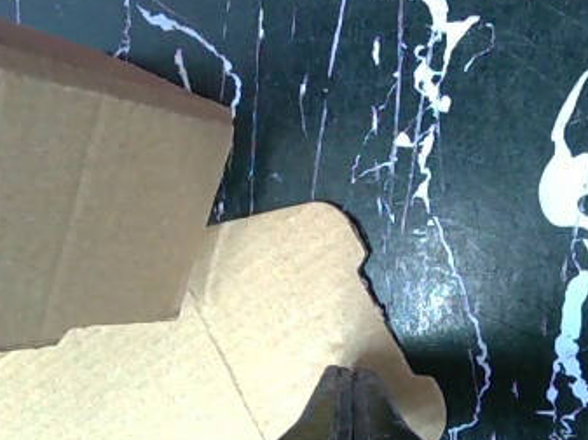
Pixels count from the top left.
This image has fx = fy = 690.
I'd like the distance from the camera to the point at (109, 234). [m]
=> 0.144 meters
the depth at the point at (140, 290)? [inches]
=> 6.2 inches
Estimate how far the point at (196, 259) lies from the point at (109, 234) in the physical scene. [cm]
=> 3.2 centimeters
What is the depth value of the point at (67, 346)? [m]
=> 0.199 meters
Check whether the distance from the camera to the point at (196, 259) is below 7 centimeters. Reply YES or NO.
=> NO
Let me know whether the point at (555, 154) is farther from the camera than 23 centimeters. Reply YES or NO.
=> NO
